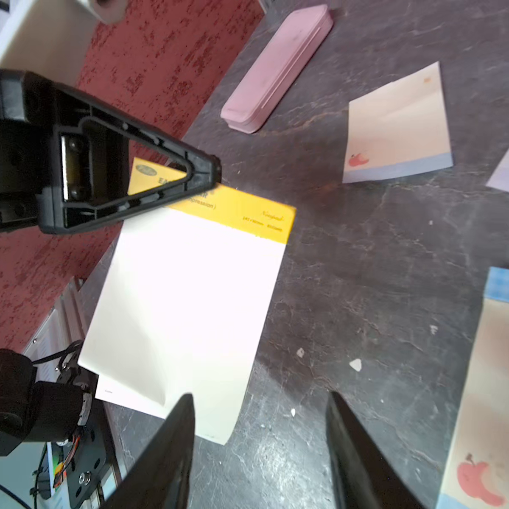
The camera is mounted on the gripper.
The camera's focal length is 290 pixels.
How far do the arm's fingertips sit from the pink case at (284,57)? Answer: Approximately 449 mm
